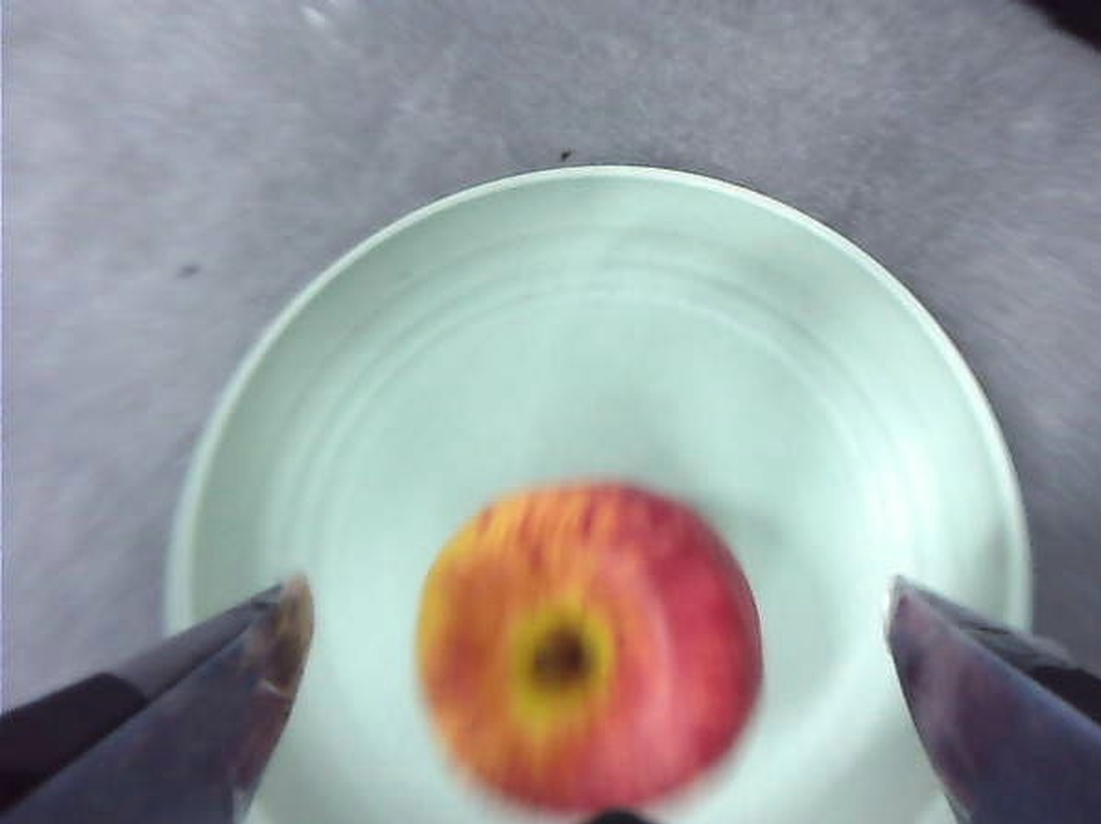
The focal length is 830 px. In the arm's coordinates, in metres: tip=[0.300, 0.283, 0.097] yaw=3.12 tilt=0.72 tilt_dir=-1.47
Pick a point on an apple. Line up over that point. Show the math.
Apple: pixel (592, 649)
Going straight down, the gripper lands at: (611, 611)
Error right in the image: about -0.004 m
Error up in the image: about -0.006 m
Image right, in the arm's axes = (cos(yaw), sin(yaw)) = (cos(3.12), sin(3.12)) = (-1.000, 0.022)
Image up, in the arm's axes = (-sin(yaw), cos(yaw)) = (-0.022, -1.000)
Move = error right * image right + error up * image up = -0.004 * (-1.000, 0.022) + (-0.006) * (-0.022, -1.000) = (0.004, 0.006) m
Target = tip + move = (0.300, 0.283) + (0.004, 0.006) = (0.304, 0.289) m
Length of the move = sqrt(0.004^2 + 0.006^2) = 0.007 m
Lined up already (within 0.02 m)? 0.007 < 0.02, so yes
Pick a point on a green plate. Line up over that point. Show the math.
Green plate: pixel (661, 330)
Going straight down, the gripper lands at: (611, 611)
Error right in the image: about 0.008 m
Error up in the image: about 0.085 m
Image right, in the arm's axes = (cos(yaw), sin(yaw)) = (cos(3.12), sin(3.12)) = (-1.000, 0.022)
Image up, in the arm's axes = (-sin(yaw), cos(yaw)) = (-0.022, -1.000)
Move = error right * image right + error up * image up = 0.008 * (-1.000, 0.022) + 0.085 * (-0.022, -1.000) = (-0.010, -0.085) m
Target = tip + move = (0.300, 0.283) + (-0.010, -0.085) = (0.290, 0.198) m
Length of the move = sqrt((-0.010)^2 + (-0.085)^2) = 0.086 m
Lined up already (within 0.02 m)? 0.086 >= 0.02, so no
